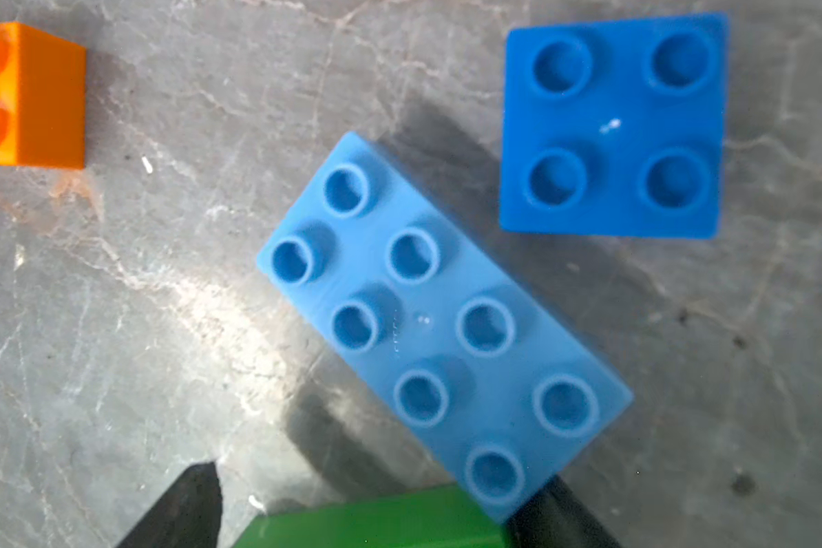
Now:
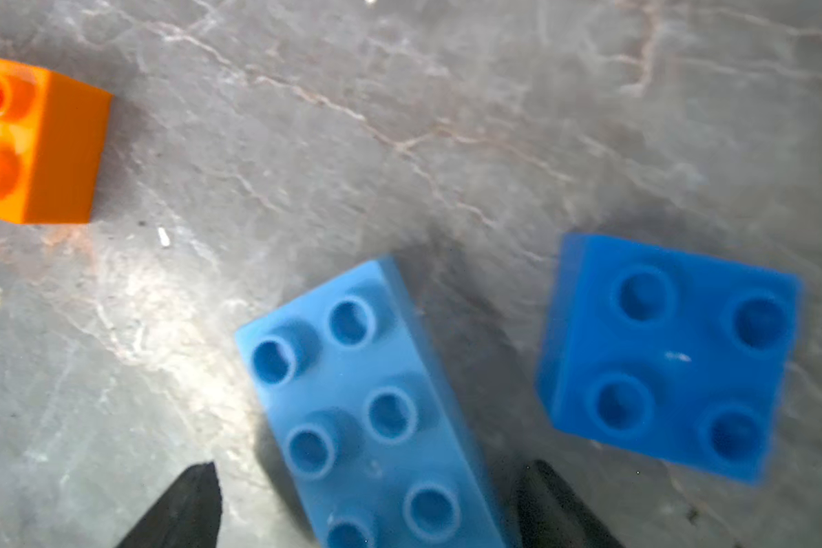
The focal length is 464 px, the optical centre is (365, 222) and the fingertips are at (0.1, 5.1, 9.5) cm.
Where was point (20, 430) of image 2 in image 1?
[57, 369]
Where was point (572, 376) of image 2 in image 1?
[508, 170]
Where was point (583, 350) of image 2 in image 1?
[514, 141]
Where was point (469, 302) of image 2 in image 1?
[428, 155]
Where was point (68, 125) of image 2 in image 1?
[46, 73]
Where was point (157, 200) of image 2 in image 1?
[136, 133]
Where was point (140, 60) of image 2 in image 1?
[104, 10]
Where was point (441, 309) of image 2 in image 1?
[405, 166]
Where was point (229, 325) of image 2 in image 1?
[215, 232]
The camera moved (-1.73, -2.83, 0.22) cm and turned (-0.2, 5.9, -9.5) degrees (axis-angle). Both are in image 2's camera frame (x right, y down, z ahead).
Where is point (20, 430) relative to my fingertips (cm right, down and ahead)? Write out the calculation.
Same point in image 1: (57, 369)
Lens distortion: small
Without the rotation = (57, 369) rotated by (0.2, -5.9, 9.5) degrees = (-39, 318)
Disparity in y = 318 − 430 = -112 px
Pixels from centre = 318 − 222 = 96 px
Depth = (focal length × move down − pixels from centre × move ahead) ÷ disparity = (464 × (-2.83) − 96 × 0.22) ÷ (-112) = (-1313.12 − 21.12) ÷ (-112) = -1334.24 ÷ (-112) = 11.9 cm
Right of the camera ≈ -8.8 cm
Down from the camera ≈ 5.0 cm
From the fingertips = (right, down, depth) − fingertips = (-8.8, 5.0, 11.9) − (0.1, 5.1, 9.5) = (-8.9, -0.1, 2.4) cm
Between the fingers? no
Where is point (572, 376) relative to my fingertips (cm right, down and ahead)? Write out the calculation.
Same point in image 1: (508, 170)
Lens distortion: small
Without the rotation = (508, 170) rotated by (0.2, -5.9, 9.5) degrees = (464, 190)
Disparity in y = 190 − 376 = -186 px
Pixels from centre = 190 − 222 = -32 px
Depth = (focal length × move down − pixels from centre × move ahead) ÷ disparity = (464 × (-2.83) − (-32) × 0.22) ÷ (-186) = (-1313.12 − (-7.04)) ÷ (-186) = -1306.08 ÷ (-186) = 7.0 cm
Right of the camera = (x − centre x) × depth ÷ focal length = (572 − 365) × 7.0 ÷ 464 = 3.1 cm
Down from the camera = (y − centre y) × depth ÷ focal length = (376 − 222) × 7.0 ÷ 464 = 2.3 cm
From the fingertips = (right, down, depth) − fingertips = (3.1, 2.3, 7.0) − (0.1, 5.1, 9.5) = (3.0, -2.8, -2.5) cm
Between the fingers? no
